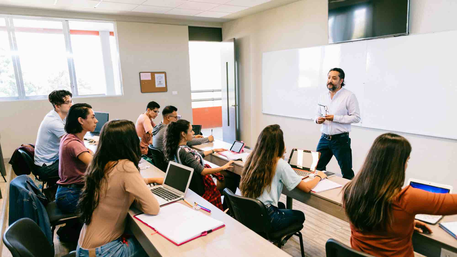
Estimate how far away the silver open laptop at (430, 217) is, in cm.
153.5
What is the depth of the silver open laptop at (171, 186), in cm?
195.4
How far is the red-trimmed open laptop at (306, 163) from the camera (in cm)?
237.7
